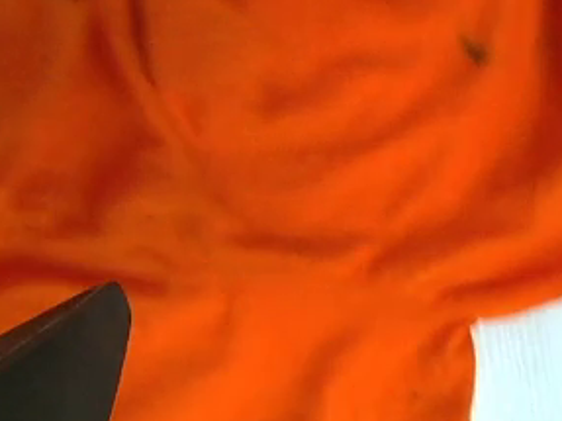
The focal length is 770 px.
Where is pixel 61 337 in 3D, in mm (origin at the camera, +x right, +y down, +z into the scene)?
(-33, 19, 121)

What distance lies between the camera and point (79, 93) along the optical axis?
0.229 m

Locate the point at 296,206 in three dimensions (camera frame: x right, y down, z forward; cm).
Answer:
(0.6, -0.1, 25.8)

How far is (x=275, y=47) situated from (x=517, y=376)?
174 mm

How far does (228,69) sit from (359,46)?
4.3 cm

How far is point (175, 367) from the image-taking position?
0.266 metres

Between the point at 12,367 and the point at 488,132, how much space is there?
203 mm

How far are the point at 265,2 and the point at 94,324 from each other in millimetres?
131

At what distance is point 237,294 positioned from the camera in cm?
26.4

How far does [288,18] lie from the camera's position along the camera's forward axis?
9.31 inches

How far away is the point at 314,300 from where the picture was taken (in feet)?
0.893

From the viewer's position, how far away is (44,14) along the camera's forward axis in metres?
0.219

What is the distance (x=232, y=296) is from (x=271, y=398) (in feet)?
0.147

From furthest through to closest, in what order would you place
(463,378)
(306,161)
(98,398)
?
(463,378) → (306,161) → (98,398)

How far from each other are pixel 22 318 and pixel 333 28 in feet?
0.432

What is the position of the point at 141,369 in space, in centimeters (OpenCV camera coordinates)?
(-4.6, 5.3, 26.3)

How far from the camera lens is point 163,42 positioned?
229 mm

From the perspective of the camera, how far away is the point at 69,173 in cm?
23.6

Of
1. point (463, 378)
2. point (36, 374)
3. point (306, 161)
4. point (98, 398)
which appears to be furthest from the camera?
point (463, 378)

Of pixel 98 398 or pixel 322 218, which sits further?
pixel 322 218

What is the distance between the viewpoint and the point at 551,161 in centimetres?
27.6

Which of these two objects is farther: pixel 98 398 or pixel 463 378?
pixel 463 378
